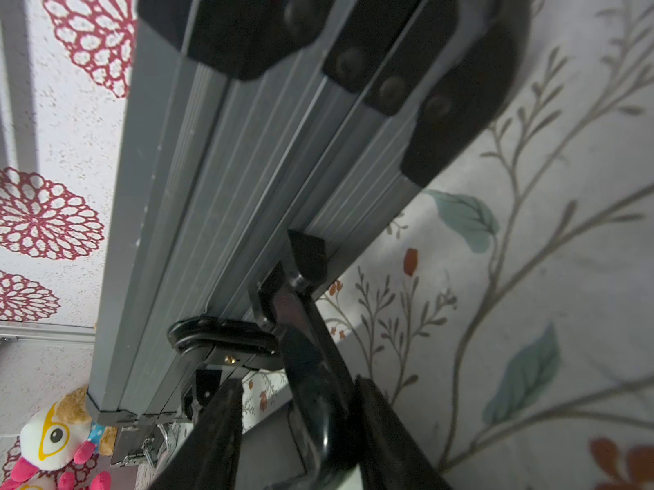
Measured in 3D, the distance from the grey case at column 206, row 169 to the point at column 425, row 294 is 0.082 metres.
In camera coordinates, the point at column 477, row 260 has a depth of 0.090 metres.
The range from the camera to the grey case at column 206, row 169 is 0.072 metres.
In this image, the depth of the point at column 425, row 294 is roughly 0.102 metres.
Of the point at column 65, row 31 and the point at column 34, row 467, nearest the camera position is the point at column 65, row 31.
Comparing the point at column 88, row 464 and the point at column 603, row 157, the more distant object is the point at column 88, row 464.
